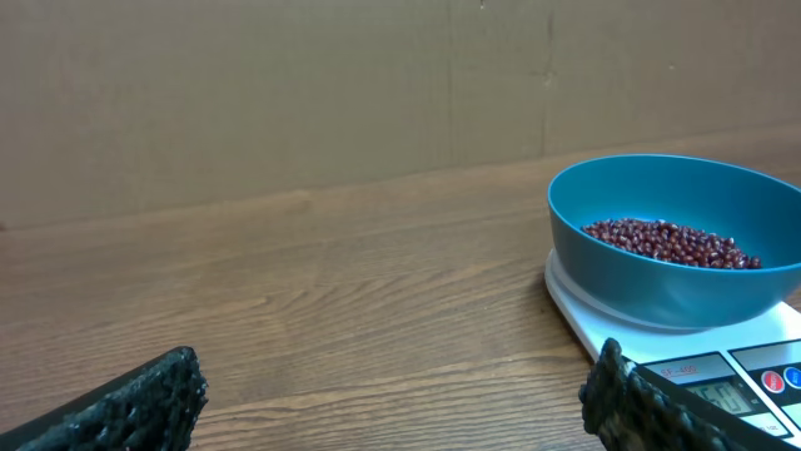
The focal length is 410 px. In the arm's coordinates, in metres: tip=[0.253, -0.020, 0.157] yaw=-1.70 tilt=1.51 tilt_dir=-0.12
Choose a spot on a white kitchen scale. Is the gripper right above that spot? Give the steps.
White kitchen scale: at (735, 362)
Where the gripper would land: below the picture
Offset right in the picture ≈ 0.205 m
Offset up in the picture ≈ 0.116 m
Picture right, in the arm's axes = (cos(yaw), sin(yaw)) = (cos(-1.70), sin(-1.70)) = (-0.129, -0.992)
Picture up, in the arm's axes = (-sin(yaw), cos(yaw)) = (0.992, -0.129)
Move = offset right × picture right + offset up × picture up = 0.205 × (-0.129, -0.992) + 0.116 × (0.992, -0.129) = (0.089, -0.218) m
New position = tip + move = (0.253, -0.020) + (0.089, -0.218) = (0.342, -0.238) m
Distance to move = √(0.089² + (-0.218)²) = 0.235 m
Lined up (within 0.02 m)? 0.235 ≥ 0.02, so no
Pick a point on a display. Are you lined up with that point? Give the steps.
Display: at (719, 392)
Where the gripper would land: below the picture
Offset right in the picture ≈ 0.183 m
Offset up in the picture ≈ 0.097 m
Picture right, in the arm's axes = (cos(yaw), sin(yaw)) = (cos(-1.70), sin(-1.70)) = (-0.129, -0.992)
Picture up, in the arm's axes = (-sin(yaw), cos(yaw)) = (0.992, -0.129)
Move = offset right × picture right + offset up × picture up = 0.183 × (-0.129, -0.992) + 0.097 × (0.992, -0.129) = (0.073, -0.194) m
New position = tip + move = (0.253, -0.020) + (0.073, -0.194) = (0.326, -0.214) m
Distance to move = √(0.073² + (-0.194)²) = 0.207 m
Lined up (within 0.02 m)? 0.207 ≥ 0.02, so no
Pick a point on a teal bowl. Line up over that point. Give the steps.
Teal bowl: at (714, 196)
Where the gripper would land: below the picture
Offset right in the picture ≈ 0.247 m
Offset up in the picture ≈ 0.231 m
Picture right, in the arm's axes = (cos(yaw), sin(yaw)) = (cos(-1.70), sin(-1.70)) = (-0.129, -0.992)
Picture up, in the arm's axes = (-sin(yaw), cos(yaw)) = (0.992, -0.129)
Move = offset right × picture right + offset up × picture up = 0.247 × (-0.129, -0.992) + 0.231 × (0.992, -0.129) = (0.197, -0.275) m
New position = tip + move = (0.253, -0.020) + (0.197, -0.275) = (0.450, -0.295) m
Distance to move = √(0.197² + (-0.275)²) = 0.338 m
Lined up already (within 0.02 m)? 0.338 ≥ 0.02, so no
